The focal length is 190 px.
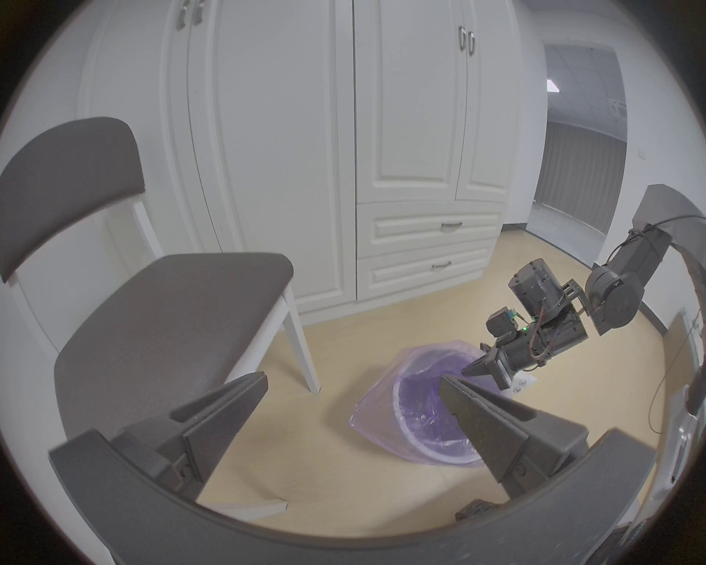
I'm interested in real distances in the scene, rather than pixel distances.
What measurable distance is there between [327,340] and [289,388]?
0.220 meters

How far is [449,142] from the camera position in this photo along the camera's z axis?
49.7 cm

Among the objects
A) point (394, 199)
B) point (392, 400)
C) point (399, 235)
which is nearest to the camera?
point (392, 400)

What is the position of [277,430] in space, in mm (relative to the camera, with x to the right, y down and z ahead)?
(-207, 404, 419)

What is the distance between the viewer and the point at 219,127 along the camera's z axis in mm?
301

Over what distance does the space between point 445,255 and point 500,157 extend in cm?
50.2

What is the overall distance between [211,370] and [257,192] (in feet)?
1.431

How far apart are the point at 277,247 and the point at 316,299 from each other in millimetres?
237

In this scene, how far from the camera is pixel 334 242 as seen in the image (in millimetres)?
574

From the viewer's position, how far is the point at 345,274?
2.143 feet

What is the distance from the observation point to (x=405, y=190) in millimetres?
550

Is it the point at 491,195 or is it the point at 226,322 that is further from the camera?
the point at 491,195

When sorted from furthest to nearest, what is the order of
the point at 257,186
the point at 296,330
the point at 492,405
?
the point at 257,186
the point at 296,330
the point at 492,405

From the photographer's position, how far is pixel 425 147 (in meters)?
0.487

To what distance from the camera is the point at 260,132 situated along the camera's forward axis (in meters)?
0.344

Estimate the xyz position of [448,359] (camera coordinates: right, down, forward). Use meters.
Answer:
(0.202, 0.160, 0.359)

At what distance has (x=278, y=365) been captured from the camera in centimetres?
59.6

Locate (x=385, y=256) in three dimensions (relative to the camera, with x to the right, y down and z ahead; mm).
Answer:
(115, -93, 670)

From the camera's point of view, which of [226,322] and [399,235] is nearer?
[226,322]

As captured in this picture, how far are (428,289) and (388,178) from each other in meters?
0.549

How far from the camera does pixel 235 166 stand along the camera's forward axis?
1.205 feet

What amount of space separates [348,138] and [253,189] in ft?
0.896

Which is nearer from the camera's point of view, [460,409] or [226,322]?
[460,409]
